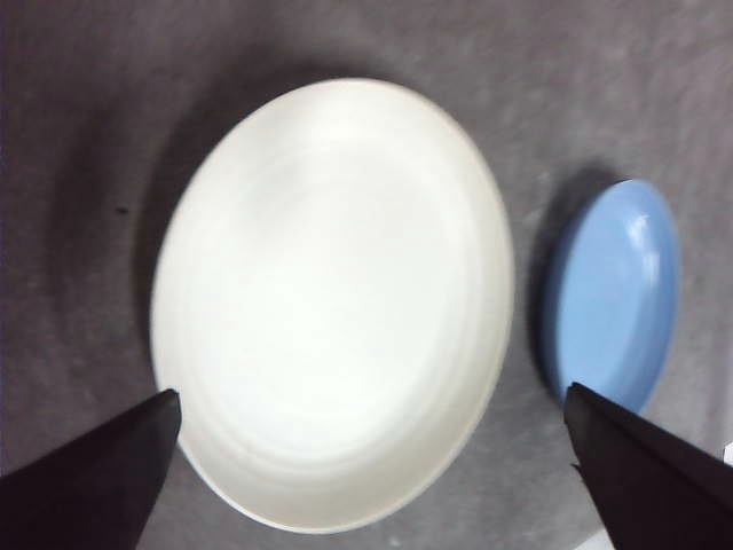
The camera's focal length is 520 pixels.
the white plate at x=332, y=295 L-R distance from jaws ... Left: 2.2 cm
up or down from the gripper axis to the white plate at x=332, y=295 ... Down
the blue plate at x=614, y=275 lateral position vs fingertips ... Right: 19.4 cm
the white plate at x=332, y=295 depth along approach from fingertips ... 12.9 cm
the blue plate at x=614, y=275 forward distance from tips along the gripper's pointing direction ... 29.4 cm
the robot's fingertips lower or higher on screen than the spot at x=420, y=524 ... Higher
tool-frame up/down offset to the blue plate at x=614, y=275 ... Down: 7.8 cm
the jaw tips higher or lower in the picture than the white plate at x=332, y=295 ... Lower
